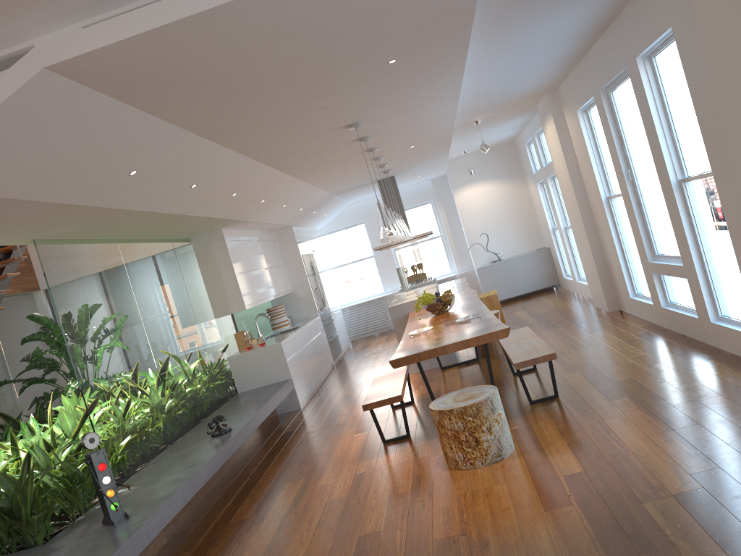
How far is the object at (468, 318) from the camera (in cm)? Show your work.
Opposite edges: (455, 321), (481, 315)
Real size ≈ 22.3 cm
Apparent size = √((481 − 455)² + (321 − 315)²) = 27 px
Focal length ≈ 640 px
Distance from the camera = focal length × real size / apparent size = 640 × 22.3 / 27 = 528.6 cm
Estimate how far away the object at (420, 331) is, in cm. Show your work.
Opposite edges: (408, 334), (432, 328)
Real size ≈ 21.4 cm
Apparent size = √((432 − 408)² + (334 − 328)²) = 25 px
Distance from the camera = focal length × real size / apparent size = 640 × 21.4 / 25 = 547.8 cm
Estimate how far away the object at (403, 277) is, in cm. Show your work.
Opposite edges: (400, 267), (406, 291)
Real size ≈ 36.3 cm
Apparent size = √((406 − 400)² + (291 − 267)²) = 25 px
Distance from the camera = focal length × real size / apparent size = 640 × 36.3 / 25 = 929.3 cm
